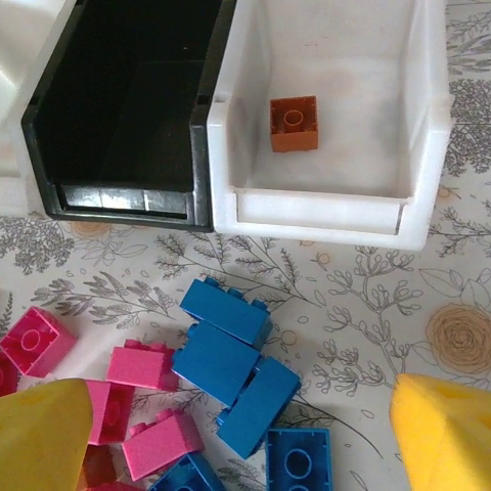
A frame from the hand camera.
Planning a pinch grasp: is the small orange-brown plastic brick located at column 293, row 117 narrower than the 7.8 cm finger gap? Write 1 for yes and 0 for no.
1

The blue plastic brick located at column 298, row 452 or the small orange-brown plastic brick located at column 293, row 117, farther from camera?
small orange-brown plastic brick

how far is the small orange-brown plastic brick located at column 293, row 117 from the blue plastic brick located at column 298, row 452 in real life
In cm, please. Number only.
20.8

